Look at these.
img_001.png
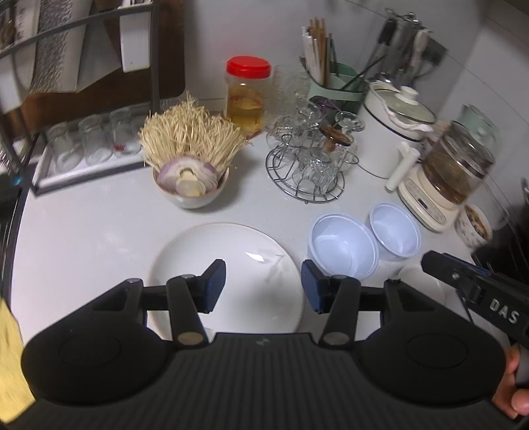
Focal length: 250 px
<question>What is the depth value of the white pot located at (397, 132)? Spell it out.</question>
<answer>four hundred fifty-three millimetres</answer>
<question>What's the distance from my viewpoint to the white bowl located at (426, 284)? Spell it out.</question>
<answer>three hundred fifty millimetres</answer>
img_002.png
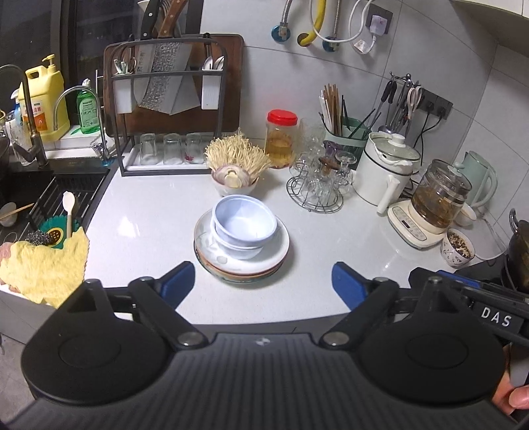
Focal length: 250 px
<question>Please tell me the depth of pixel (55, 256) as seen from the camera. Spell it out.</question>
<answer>three hundred ninety-two millimetres</answer>
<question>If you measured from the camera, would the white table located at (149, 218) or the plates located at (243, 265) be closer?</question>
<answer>the plates</answer>
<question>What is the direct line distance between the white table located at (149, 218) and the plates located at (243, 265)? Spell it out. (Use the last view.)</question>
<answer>two hundred fifty-eight millimetres</answer>
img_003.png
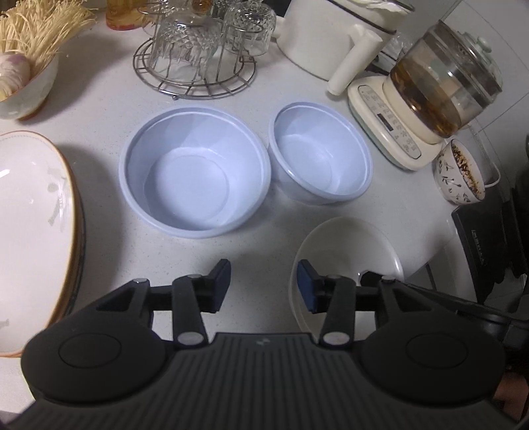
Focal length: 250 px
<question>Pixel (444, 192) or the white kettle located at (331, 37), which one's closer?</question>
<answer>the white kettle located at (331, 37)</answer>
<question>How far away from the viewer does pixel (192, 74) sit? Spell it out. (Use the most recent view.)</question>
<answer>two hundred fifty millimetres</answer>
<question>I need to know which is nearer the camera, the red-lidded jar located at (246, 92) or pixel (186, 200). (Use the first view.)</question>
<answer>pixel (186, 200)</answer>
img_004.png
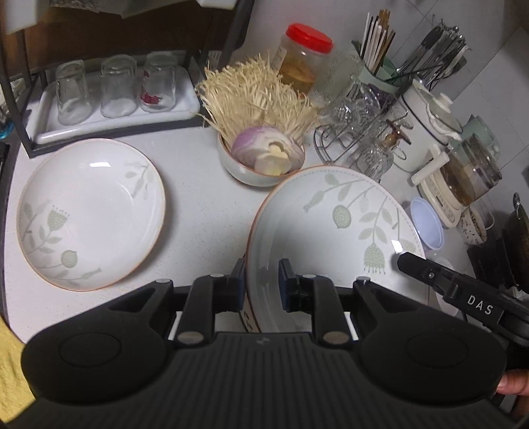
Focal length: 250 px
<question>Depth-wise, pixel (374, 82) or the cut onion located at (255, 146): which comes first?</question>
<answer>the cut onion located at (255, 146)</answer>
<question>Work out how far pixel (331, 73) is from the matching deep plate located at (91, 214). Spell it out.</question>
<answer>four hundred ninety-five millimetres</answer>
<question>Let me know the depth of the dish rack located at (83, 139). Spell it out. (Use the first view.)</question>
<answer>three hundred seventy-four millimetres</answer>
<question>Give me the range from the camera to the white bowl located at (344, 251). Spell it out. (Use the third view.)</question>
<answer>two hundred eleven millimetres</answer>
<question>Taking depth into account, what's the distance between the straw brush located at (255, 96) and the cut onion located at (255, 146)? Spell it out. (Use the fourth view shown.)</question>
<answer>seventy-six millimetres</answer>
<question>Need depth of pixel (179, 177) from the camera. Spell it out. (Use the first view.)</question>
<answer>three hundred sixteen millimetres</answer>
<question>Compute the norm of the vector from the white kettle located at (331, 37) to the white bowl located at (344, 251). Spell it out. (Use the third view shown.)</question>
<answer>two hundred ninety-one millimetres</answer>
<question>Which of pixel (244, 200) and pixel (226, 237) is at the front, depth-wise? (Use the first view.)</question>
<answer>pixel (226, 237)</answer>
